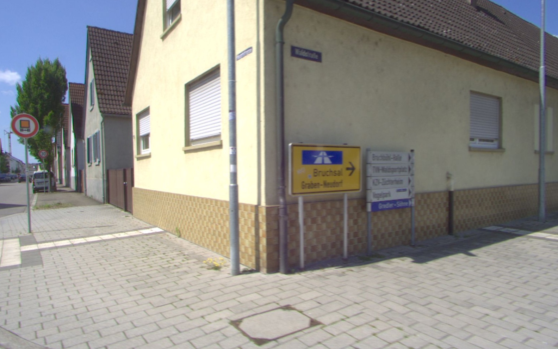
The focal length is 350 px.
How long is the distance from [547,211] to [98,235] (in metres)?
11.2

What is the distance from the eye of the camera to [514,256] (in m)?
5.96

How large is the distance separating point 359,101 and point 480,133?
14.6ft

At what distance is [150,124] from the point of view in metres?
9.43

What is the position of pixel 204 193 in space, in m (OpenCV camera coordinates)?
(-1.42, 0.33, 6.48)

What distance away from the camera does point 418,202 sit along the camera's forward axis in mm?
6761

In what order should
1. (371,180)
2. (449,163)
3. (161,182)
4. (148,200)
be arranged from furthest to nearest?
(148,200) → (161,182) → (449,163) → (371,180)

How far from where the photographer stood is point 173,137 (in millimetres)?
7811

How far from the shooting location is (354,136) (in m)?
5.66

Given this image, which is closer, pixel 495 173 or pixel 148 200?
pixel 495 173

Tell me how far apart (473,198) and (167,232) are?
7050mm

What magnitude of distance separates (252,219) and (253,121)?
1.37m

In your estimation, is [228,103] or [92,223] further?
[92,223]

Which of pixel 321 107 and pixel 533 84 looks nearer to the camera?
pixel 321 107

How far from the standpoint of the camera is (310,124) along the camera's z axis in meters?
5.19

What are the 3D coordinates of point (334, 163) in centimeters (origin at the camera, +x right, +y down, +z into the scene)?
(81, -16, 513)

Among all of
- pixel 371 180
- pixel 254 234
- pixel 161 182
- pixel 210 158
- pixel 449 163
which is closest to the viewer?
pixel 254 234

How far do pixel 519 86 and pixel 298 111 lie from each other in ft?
25.2

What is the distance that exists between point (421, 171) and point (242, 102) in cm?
383

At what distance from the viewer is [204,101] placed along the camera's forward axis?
6.64 meters

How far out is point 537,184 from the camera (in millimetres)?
10170

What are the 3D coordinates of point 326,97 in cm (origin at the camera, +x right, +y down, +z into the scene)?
(71, -113, 538)

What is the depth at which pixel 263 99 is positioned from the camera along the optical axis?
4.79 m
